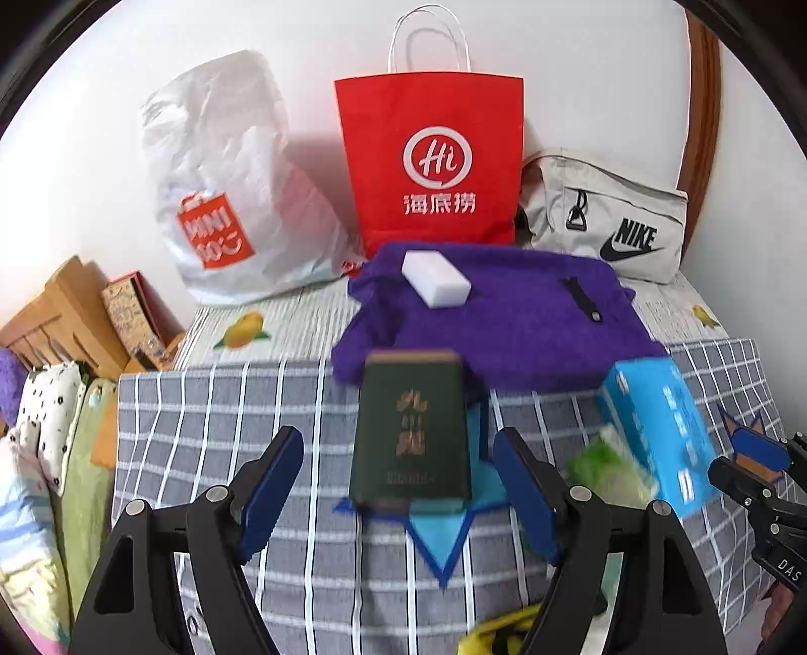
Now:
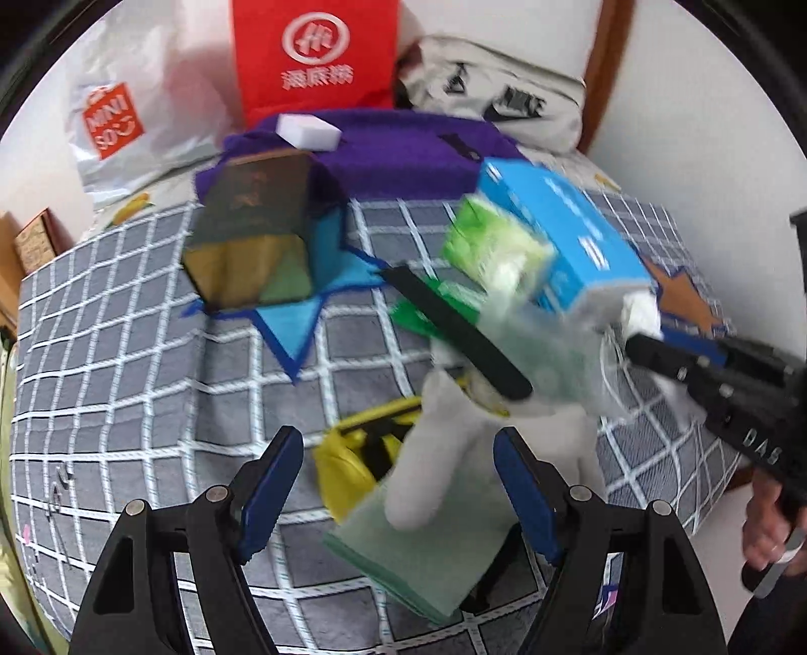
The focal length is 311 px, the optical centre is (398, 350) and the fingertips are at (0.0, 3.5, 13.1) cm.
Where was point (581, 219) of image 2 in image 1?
[685, 442]
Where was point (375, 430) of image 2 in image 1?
[503, 633]
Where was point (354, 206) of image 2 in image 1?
[493, 403]
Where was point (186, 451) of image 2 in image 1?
[353, 635]
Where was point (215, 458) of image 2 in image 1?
[378, 639]
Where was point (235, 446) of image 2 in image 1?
[392, 626]
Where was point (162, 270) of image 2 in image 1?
[301, 446]
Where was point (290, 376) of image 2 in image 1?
[440, 583]
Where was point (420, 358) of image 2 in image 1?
[539, 572]
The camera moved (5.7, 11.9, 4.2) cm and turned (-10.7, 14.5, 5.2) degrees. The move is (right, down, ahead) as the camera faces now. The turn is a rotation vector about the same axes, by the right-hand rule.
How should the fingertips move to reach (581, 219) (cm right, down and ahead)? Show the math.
Match in image 1: (685, 442)
Lens distortion: too large to triangulate
Estimated depth ≈ 19.0 cm
Right of the camera ≈ 13.8 cm
Down from the camera ≈ -9.9 cm
Offset = (right, down, depth) - fingertips = (13.8, -9.9, 19.0) - (0.0, 3.5, 13.1) = (13.8, -13.4, 5.9) cm
Between the fingers? no
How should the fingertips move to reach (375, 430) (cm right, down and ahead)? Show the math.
Match in image 1: (503, 633)
Lens distortion: too large to triangulate
Estimated depth ≈ 13.9 cm
Right of the camera = (x - centre x) * depth / focal length = (375 - 398) * 13.9 / 311 = -1.0 cm
Down from the camera = (y - centre y) * depth / focal length = (430 - 350) * 13.9 / 311 = 3.6 cm
Offset = (right, down, depth) - fingertips = (-1.0, 3.6, 13.9) - (0.0, 3.5, 13.1) = (-1.0, 0.1, 0.8) cm
Between the fingers? maybe
